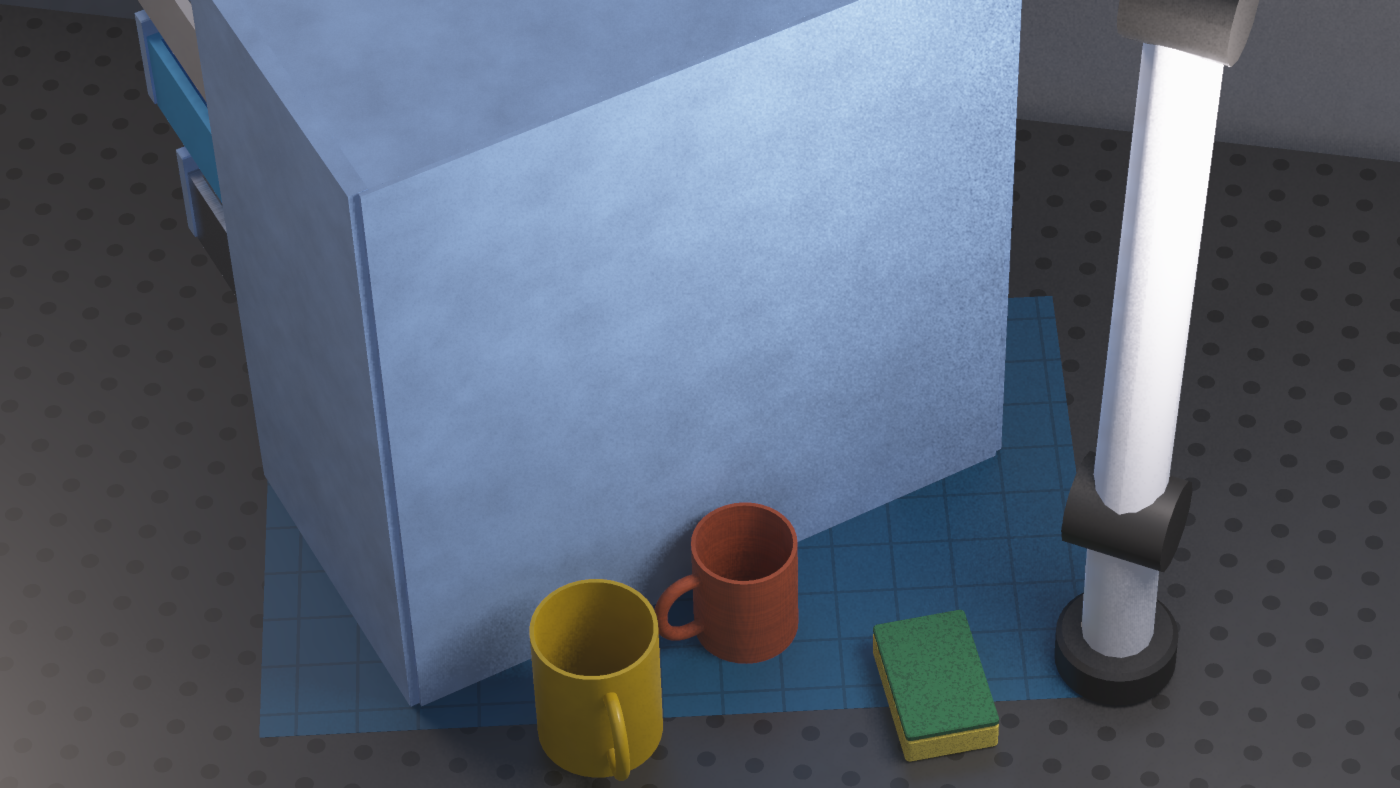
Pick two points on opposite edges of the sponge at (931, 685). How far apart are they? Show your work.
True size ≈ 7.1 cm
Endpoints: (887, 699), (983, 670)
Size in the image = √((983 - 887)² + (699 - 670)²) = 100 px
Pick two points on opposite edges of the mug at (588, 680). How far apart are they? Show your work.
True size ≈ 8.6 cm
Endpoints: (534, 683), (660, 677)
Size in the image = √((660 - 534)² + (683 - 677)²) = 126 px
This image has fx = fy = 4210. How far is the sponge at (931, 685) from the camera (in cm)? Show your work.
Distance = focal length · true size / size in the image = 4210 · 7.1 / 100 = 298.9 cm
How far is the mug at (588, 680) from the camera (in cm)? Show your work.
Distance = focal length · true size / size in the image = 4210 · 8.6 / 126 = 287.3 cm
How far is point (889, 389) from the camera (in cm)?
297.3
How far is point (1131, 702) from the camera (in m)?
2.932
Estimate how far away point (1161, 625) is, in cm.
293.9
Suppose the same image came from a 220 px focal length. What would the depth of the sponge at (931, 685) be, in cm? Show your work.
Distance = focal length · true size / size in the image = 220 · 7.1 / 100 = 15.6 cm
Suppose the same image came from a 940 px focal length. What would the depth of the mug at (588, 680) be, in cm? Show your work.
Distance = focal length · true size / size in the image = 940 · 8.6 / 126 = 64.2 cm
